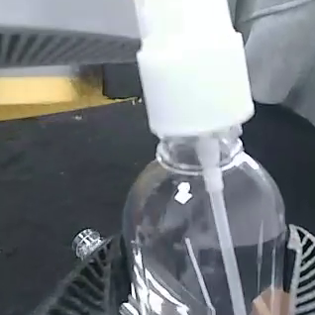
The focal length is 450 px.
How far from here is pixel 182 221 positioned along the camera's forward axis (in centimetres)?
10.7

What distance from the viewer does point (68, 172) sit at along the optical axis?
0.368 m

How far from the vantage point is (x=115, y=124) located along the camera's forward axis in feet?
1.409

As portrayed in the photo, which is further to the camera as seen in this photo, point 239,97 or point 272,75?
point 272,75

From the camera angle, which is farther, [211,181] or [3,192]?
[3,192]

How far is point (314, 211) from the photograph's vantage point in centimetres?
36.8

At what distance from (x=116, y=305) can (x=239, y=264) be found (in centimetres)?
3.1

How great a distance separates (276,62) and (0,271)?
0.326m

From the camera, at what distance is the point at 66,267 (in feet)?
0.973

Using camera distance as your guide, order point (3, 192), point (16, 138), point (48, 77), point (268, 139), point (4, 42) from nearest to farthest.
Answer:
point (4, 42)
point (48, 77)
point (3, 192)
point (16, 138)
point (268, 139)

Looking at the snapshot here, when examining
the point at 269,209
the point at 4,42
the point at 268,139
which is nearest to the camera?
the point at 4,42

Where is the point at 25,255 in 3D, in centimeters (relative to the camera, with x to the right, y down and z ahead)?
(-8.5, 6.3, 30.1)

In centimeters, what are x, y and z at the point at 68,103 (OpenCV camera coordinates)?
(-2.6, -1.6, 13.8)

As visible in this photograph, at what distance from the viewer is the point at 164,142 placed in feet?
0.339

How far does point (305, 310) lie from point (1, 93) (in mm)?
97

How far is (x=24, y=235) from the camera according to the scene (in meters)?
0.314

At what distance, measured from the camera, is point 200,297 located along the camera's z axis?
0.373 ft

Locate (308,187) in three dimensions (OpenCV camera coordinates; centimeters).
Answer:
(13.6, 2.7, 39.3)

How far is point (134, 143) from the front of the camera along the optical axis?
0.411 meters

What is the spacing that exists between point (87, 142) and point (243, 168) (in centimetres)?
30.8

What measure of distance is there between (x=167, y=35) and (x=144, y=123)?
349 mm

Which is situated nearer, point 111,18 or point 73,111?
point 111,18

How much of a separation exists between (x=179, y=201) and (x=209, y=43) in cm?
3.8
